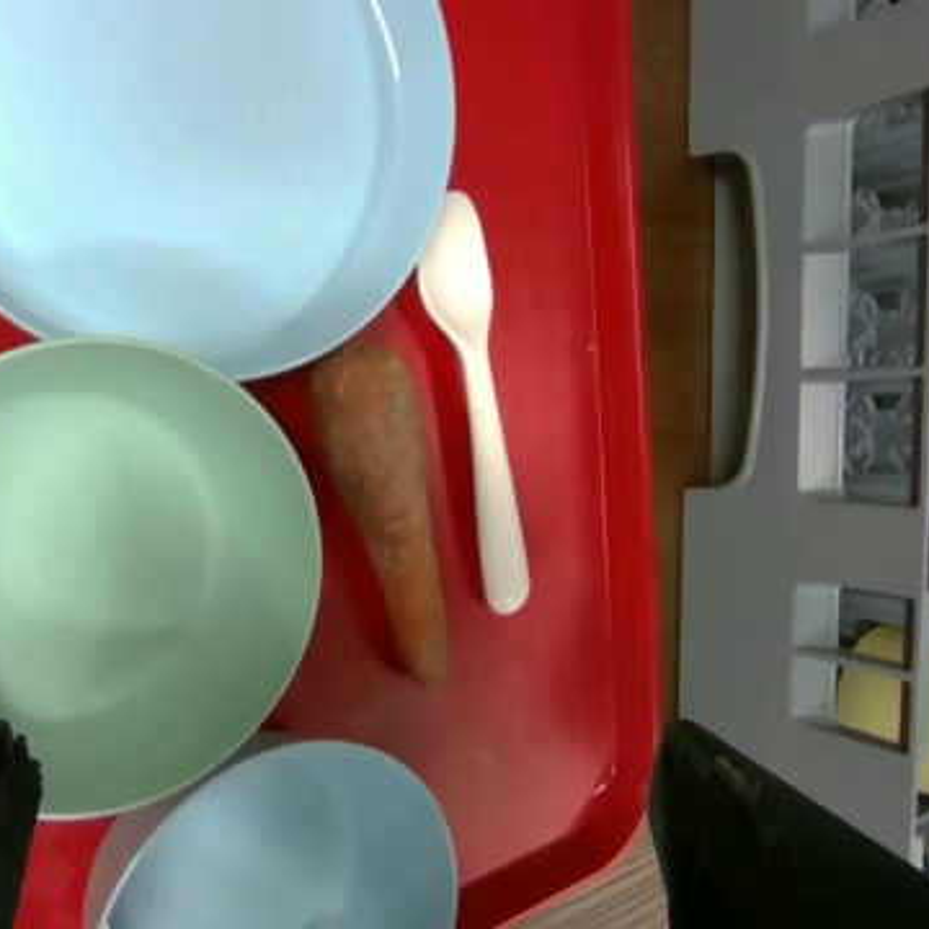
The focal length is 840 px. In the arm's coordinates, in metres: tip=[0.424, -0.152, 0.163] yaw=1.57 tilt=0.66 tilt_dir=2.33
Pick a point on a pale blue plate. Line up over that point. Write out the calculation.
Pale blue plate: pixel (138, 156)
Where the gripper would land: (52, 570)
Offset right in the picture ≈ 0.024 m
Offset up in the picture ≈ 0.122 m
Picture right, in the arm's axes = (cos(yaw), sin(yaw)) = (cos(1.57), sin(1.57)) = (0.001, 1.000)
Picture up, in the arm's axes = (-sin(yaw), cos(yaw)) = (-1.000, 0.001)
Move = offset right × picture right + offset up × picture up = 0.024 × (0.001, 1.000) + 0.122 × (-1.000, 0.001) = (-0.122, 0.024) m
New position = tip + move = (0.424, -0.152) + (-0.122, 0.024) = (0.302, -0.128) m
Distance to move = √((-0.122)² + 0.024²) = 0.124 m
Lined up before moving (within 0.02 m)? 0.124 ≥ 0.02, so no
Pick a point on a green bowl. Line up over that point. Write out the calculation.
Green bowl: pixel (76, 594)
Where the gripper would land: (52, 570)
Offset right in the picture ≈ 0.007 m
Offset up in the picture ≈ -0.008 m
Picture right, in the arm's axes = (cos(yaw), sin(yaw)) = (cos(1.57), sin(1.57)) = (0.001, 1.000)
Picture up, in the arm's axes = (-sin(yaw), cos(yaw)) = (-1.000, 0.001)
Move = offset right × picture right + offset up × picture up = 0.007 × (0.001, 1.000) + (-0.008) × (-1.000, 0.001) = (0.008, 0.007) m
New position = tip + move = (0.424, -0.152) + (0.008, 0.007) = (0.432, -0.145) m
Distance to move = √(0.008² + 0.007²) = 0.011 m
Lined up before moving (within 0.02 m)? 0.011 < 0.02, so yes
